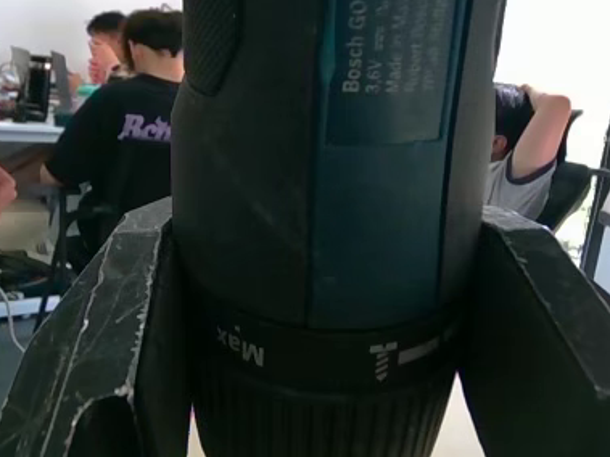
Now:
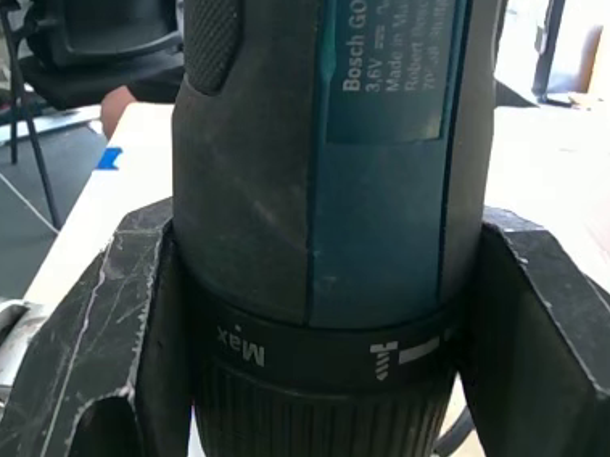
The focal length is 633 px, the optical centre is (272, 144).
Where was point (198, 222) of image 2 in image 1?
on the gripper
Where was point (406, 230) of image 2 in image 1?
on the gripper
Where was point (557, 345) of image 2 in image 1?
on the gripper
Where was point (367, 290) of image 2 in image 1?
on the gripper
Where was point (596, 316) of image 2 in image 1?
on the gripper
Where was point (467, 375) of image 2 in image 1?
on the gripper
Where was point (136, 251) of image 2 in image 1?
on the gripper
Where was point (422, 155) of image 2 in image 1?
on the gripper
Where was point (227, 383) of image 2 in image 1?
on the gripper
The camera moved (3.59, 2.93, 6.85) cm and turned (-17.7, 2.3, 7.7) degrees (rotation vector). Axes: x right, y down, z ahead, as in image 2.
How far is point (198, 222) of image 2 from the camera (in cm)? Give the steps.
Match in image 1: it moves with the camera, so can't triangulate
Depth by eye: about 7.2 cm
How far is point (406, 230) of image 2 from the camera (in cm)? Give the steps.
Match in image 1: it moves with the camera, so can't triangulate
Depth by eye: about 6.6 cm
